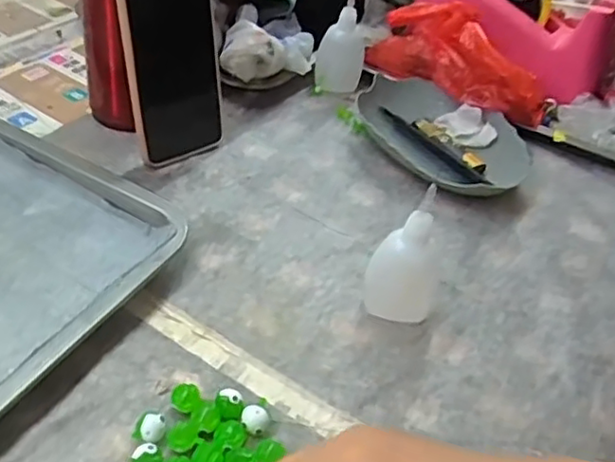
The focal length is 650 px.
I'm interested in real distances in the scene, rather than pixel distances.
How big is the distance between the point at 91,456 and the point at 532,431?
0.240m

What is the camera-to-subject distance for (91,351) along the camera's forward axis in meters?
0.376

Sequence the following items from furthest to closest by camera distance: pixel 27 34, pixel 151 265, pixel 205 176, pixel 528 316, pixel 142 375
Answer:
pixel 27 34 > pixel 205 176 > pixel 528 316 > pixel 151 265 > pixel 142 375

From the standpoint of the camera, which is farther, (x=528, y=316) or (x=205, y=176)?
(x=205, y=176)

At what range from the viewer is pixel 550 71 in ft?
2.126

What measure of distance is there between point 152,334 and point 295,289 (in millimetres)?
100

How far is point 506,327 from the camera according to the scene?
1.429 feet

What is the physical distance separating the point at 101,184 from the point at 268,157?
0.148m

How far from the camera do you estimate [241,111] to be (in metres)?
0.598

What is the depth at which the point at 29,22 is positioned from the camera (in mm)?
672

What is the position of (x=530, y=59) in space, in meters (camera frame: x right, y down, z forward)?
(0.214, -0.167, 0.646)

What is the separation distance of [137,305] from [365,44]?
0.381 m

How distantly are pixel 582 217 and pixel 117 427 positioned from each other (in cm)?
39.2

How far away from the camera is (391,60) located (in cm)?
64.5

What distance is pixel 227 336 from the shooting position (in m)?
0.400

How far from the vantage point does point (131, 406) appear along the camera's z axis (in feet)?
1.160

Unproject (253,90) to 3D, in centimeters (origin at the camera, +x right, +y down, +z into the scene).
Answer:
(-5.1, -13.0, 59.7)

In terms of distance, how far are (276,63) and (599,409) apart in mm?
383

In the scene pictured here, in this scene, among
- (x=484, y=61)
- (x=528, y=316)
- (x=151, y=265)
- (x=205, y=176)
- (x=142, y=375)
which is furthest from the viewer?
(x=484, y=61)

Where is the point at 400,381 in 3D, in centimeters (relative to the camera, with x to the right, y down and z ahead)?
(5.4, 8.8, 39.3)

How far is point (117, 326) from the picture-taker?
0.393m

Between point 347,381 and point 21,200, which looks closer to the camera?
point 347,381

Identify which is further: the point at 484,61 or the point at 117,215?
the point at 484,61
